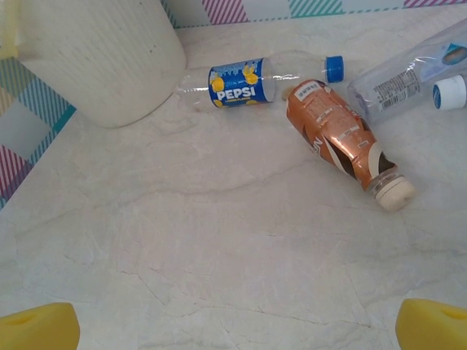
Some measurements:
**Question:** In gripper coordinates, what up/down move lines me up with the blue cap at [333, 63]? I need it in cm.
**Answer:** 4.8 cm up

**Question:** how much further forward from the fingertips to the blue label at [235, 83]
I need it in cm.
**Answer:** approx. 37.2 cm

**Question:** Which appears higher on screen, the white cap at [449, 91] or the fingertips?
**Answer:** the white cap at [449, 91]

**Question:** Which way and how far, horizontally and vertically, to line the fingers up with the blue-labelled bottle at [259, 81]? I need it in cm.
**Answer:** 3.3 cm to the right, then 2.5 cm up

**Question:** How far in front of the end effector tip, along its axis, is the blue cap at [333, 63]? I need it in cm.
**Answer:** approx. 34.4 cm

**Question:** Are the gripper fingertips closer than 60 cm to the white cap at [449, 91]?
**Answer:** yes

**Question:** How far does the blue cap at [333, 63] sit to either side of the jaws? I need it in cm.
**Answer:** 11.9 cm to the right

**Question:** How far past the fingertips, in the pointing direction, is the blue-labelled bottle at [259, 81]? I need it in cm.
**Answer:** approx. 35.9 cm

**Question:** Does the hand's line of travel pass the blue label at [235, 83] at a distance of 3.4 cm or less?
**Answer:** yes

